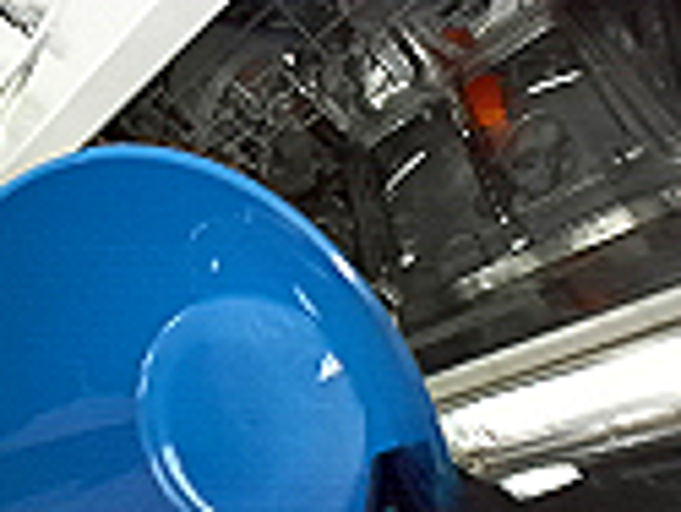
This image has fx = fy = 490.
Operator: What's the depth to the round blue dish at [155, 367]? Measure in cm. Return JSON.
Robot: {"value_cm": 19.1}
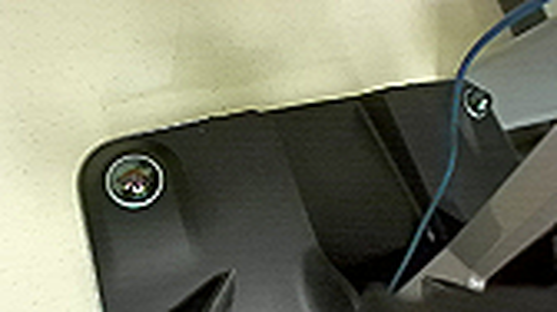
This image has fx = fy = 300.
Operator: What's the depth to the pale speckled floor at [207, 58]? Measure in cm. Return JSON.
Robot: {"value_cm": 68.8}
